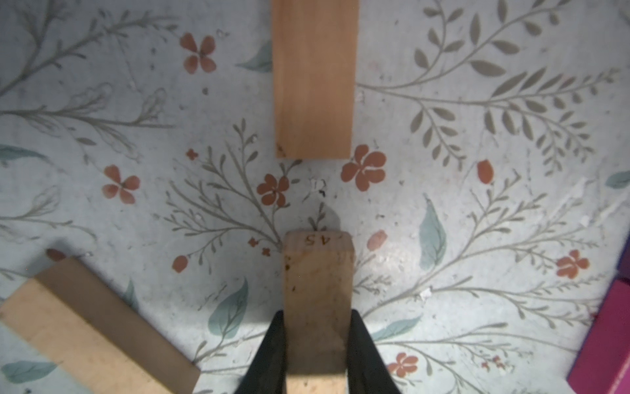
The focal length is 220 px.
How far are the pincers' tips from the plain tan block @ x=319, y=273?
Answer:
Roughly 3.2 cm.
